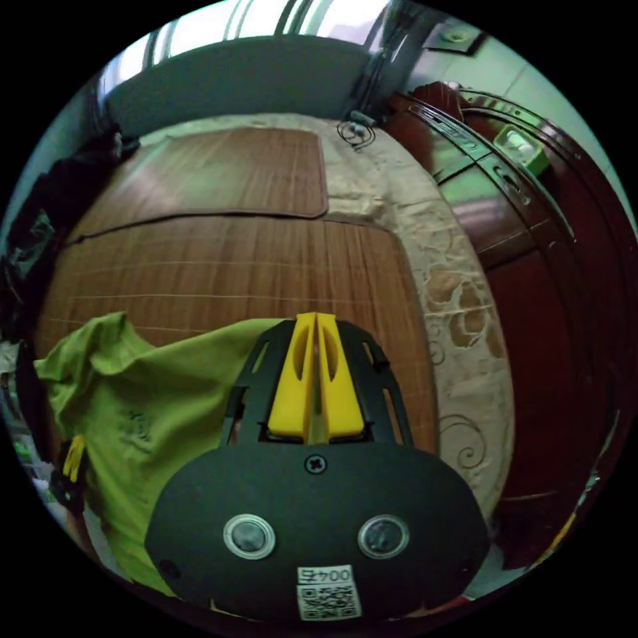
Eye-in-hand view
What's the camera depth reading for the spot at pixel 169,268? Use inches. 10.3 in
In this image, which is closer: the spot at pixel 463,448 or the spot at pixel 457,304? The spot at pixel 463,448
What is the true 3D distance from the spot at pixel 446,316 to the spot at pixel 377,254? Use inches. 7.4 in
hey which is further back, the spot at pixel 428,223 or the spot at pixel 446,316 The spot at pixel 428,223
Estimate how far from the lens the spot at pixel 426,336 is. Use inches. 12.5 in
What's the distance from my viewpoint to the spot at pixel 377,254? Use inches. 14.0 in
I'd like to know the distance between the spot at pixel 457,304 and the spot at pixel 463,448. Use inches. 11.0 in
